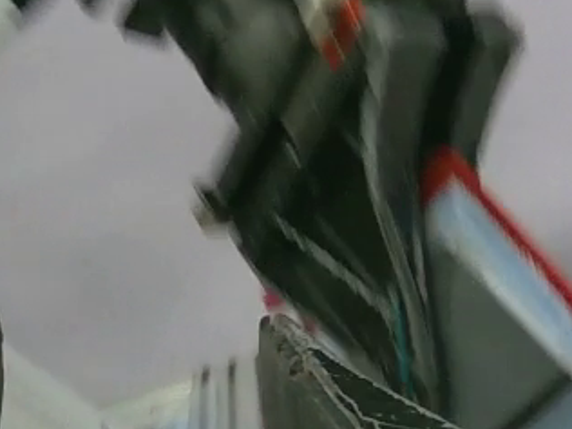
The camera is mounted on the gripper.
### Can you tell how far the surface at x=567, y=35 is from the camera? [millimetres]
~682 millimetres

### From where the camera stands, is the surface at x=100, y=241 or the surface at x=348, y=53 closer?
The surface at x=348, y=53

### From where this photo was taken, how far away is the surface at x=438, y=163? [millimetres]
~252 millimetres

